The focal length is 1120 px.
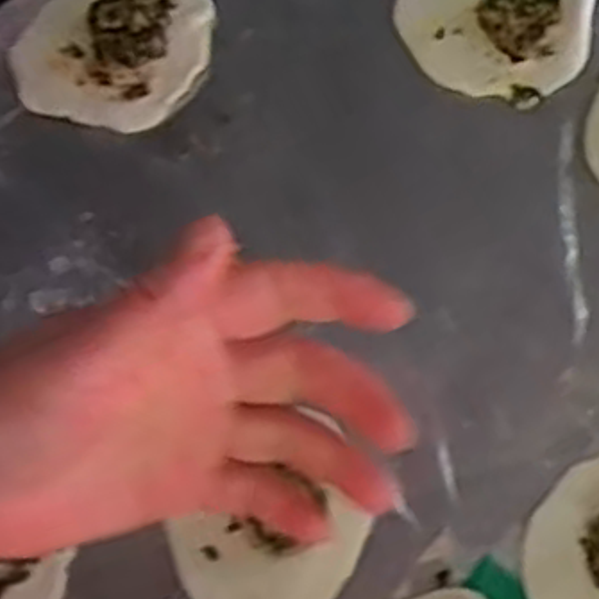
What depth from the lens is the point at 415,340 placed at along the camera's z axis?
1.747 ft

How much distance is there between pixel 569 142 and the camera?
0.565 metres

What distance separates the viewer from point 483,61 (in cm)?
57.3

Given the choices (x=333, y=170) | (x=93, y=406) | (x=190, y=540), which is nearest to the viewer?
(x=93, y=406)

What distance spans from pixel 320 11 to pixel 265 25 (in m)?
0.031

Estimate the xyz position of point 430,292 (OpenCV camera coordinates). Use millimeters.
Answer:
(64, -4, 542)

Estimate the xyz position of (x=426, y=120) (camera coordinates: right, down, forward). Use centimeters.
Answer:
(6.5, -9.2, 57.0)

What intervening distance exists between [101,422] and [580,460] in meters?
0.262

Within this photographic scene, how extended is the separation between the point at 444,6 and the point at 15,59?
8.84 inches

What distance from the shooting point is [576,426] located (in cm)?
50.8

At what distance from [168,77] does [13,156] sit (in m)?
0.089

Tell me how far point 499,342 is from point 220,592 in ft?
0.566

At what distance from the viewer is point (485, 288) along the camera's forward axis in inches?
21.35

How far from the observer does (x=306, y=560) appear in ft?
1.605

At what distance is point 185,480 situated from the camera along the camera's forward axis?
1.152 feet

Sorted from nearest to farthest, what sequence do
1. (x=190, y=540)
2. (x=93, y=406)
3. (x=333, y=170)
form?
(x=93, y=406), (x=190, y=540), (x=333, y=170)

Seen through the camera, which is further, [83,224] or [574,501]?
[83,224]

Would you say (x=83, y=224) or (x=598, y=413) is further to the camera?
(x=83, y=224)

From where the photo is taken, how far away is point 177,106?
589mm

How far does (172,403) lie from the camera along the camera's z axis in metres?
0.330

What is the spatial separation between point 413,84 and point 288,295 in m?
0.267

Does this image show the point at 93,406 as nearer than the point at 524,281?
Yes

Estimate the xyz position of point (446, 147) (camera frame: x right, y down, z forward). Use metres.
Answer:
(0.075, -0.077, 0.565)
